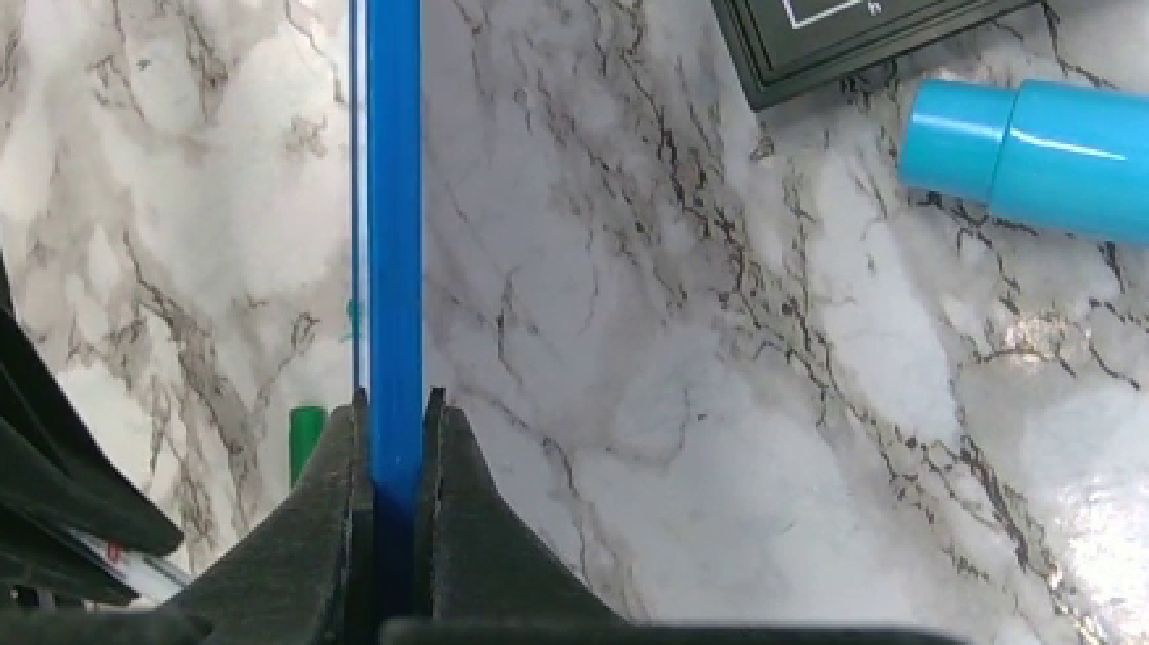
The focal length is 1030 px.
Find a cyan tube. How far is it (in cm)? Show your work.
Pixel: (1103, 169)
Endpoints: (1089, 233), (1110, 93)
Apparent size = √((1110 - 1089)² + (233 - 93)²) = 142 px
Actual size ≈ 3.0 cm
Distance from the camera = focal length × actual size / apparent size = 1030 × 3.0 / 142 = 21.8 cm
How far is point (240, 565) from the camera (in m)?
0.090
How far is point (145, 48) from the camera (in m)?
0.354
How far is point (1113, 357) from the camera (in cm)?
23.8
